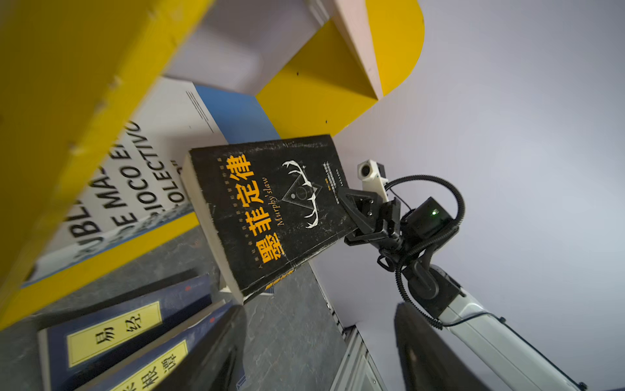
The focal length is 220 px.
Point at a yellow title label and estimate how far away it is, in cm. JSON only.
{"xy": [101, 337], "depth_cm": 25.9}
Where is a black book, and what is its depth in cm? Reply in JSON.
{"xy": [261, 189], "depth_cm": 24.1}
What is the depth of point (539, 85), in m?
0.483
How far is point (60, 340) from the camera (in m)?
0.231
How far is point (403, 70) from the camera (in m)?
0.460
